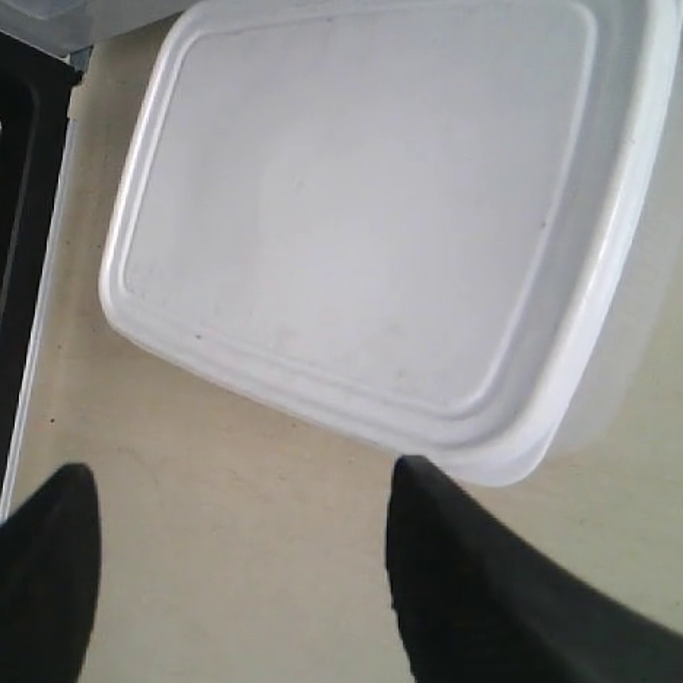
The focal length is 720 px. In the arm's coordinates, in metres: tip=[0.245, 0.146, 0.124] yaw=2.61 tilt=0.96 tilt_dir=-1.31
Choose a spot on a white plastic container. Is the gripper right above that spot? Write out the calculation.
White plastic container: pixel (381, 197)
Going straight down, the gripper lands at: (553, 517)
Error right in the picture ~ -0.019 m
Error up in the picture ~ 0.090 m
Picture right, in the arm's axes = (cos(yaw), sin(yaw)) = (cos(2.61), sin(2.61)) = (-0.862, 0.507)
Picture up, in the arm's axes = (-sin(yaw), cos(yaw)) = (-0.507, -0.862)
Move = error right * picture right + error up * picture up = -0.019 * (-0.862, 0.507) + 0.090 * (-0.507, -0.862) = (-0.029, -0.087) m
Goal = tip + move = (0.245, 0.146) + (-0.029, -0.087) = (0.216, 0.059) m
Distance to move = sqrt((-0.029)**2 + (-0.087)**2) = 0.092 m
Lined up (within 0.02 m)? 0.092 >= 0.02, so no
